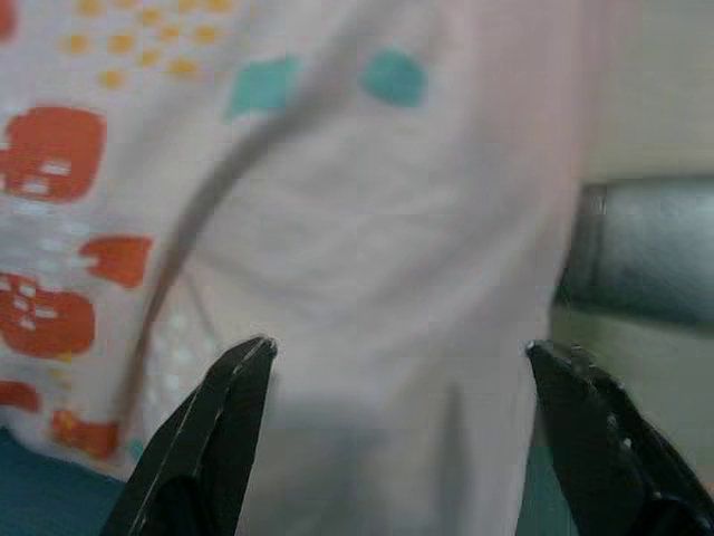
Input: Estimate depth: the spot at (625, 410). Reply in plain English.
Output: That's 8.1 centimetres.
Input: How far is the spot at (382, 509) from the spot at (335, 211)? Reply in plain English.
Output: About 10.4 centimetres.
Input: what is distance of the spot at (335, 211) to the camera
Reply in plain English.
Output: The spot at (335, 211) sits about 14.9 centimetres away.
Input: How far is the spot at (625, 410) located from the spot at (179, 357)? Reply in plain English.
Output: I'd say 12.8 centimetres.
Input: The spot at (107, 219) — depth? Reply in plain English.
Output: It's roughly 15.1 centimetres from the lens.
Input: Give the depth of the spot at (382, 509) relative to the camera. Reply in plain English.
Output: Estimated at 15.7 centimetres.
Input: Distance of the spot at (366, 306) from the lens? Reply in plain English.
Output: Roughly 14.7 centimetres.
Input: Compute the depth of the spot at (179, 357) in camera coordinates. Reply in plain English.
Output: Around 15.0 centimetres.
